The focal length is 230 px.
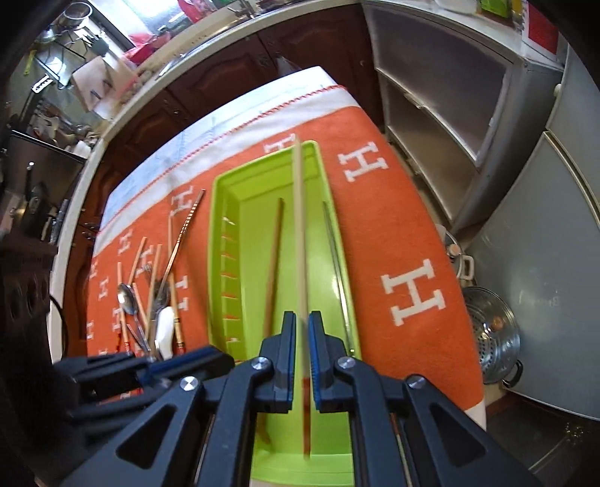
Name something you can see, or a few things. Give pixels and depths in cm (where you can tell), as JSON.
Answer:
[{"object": "lime-green plastic tray", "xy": [224, 195], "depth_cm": 23.8}, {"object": "pale bamboo chopstick", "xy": [300, 232]}]

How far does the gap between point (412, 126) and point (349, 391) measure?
87.0cm

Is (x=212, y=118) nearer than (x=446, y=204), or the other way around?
(x=212, y=118)

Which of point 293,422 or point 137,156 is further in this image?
point 137,156

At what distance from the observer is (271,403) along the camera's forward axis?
65mm

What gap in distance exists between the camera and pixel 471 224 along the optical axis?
645 millimetres

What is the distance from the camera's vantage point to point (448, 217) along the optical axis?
0.676 metres

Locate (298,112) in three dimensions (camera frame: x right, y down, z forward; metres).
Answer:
(-0.003, -0.218, 0.296)

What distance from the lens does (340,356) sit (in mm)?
86

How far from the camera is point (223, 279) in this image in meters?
0.204

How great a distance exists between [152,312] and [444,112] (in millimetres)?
746

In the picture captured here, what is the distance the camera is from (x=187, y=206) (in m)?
0.305

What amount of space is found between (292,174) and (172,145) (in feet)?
1.220

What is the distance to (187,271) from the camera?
0.870 feet

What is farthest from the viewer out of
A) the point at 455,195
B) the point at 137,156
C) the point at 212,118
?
the point at 137,156

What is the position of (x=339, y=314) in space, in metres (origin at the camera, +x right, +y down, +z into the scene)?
(0.032, 0.048, 0.187)

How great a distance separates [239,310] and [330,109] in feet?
0.954

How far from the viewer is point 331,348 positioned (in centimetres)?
9.0
